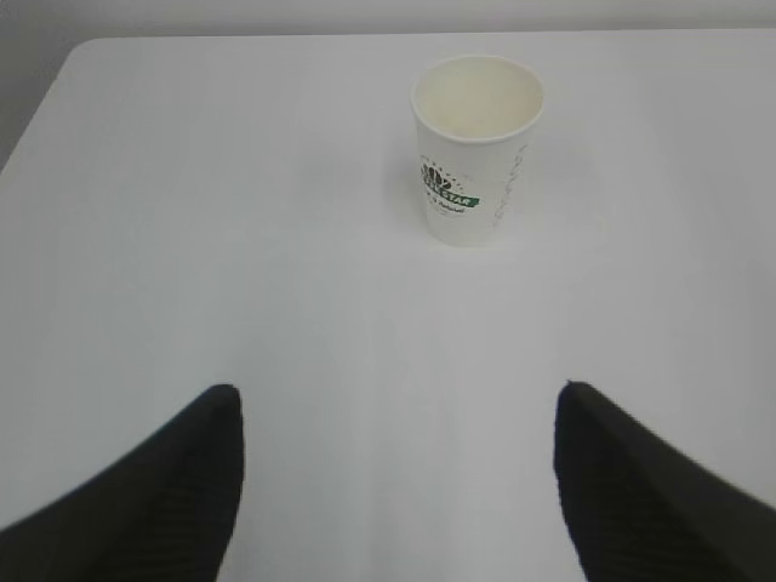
1. How wide should I open the fingers to get around the cup?
a) 0.066 m
b) 0.033 m
c) 0.047 m
a
2. Can u tell how long the cup is
a) 0.266 m
b) 0.065 m
c) 0.132 m
c
3. Give me the range from the camera to the cup.
a) 0.424 m
b) 0.809 m
a
